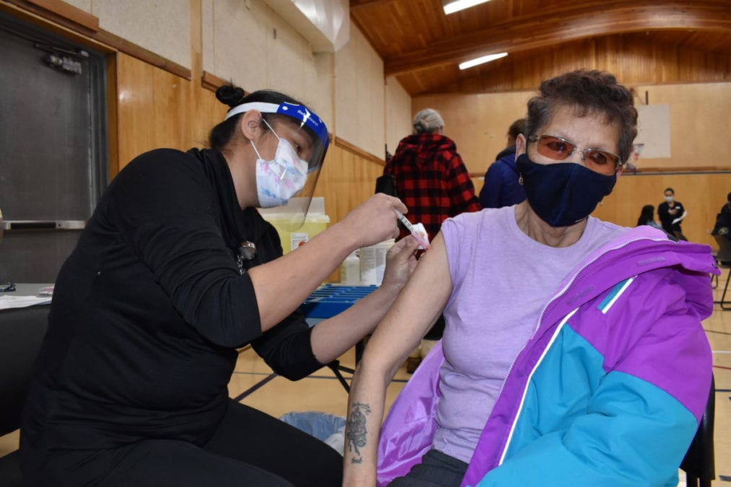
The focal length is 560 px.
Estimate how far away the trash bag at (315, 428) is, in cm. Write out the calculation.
Opposite edges: (280, 416), (343, 452)
Real span ≈ 30.0 cm
Span in the image = sqrt((343 - 280)^2 + (452 - 416)^2) = 73 px
Depth = focal length * real span / span in the image = 560 * 30.0 / 73 = 230.1 cm
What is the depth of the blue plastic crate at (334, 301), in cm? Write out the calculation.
Opposite edges: (306, 318), (367, 285)
Real span ≈ 23.2 cm
Span in the image = sqrt((367 - 306)^2 + (318 - 285)^2) = 69 px
Depth = focal length * real span / span in the image = 560 * 23.2 / 69 = 188.3 cm
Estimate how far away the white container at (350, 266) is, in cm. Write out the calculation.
Opposite edges: (355, 251), (355, 285)
Real span ≈ 16.9 cm
Span in the image = 285 - 251 = 34 px
Depth = focal length * real span / span in the image = 560 * 16.9 / 34 = 278.4 cm
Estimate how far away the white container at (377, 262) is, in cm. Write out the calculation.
Opposite edges: (382, 242), (368, 285)
Real span ≈ 21.1 cm
Span in the image = sqrt((382 - 368)^2 + (285 - 242)^2) = 45 px
Depth = focal length * real span / span in the image = 560 * 21.1 / 45 = 262.6 cm
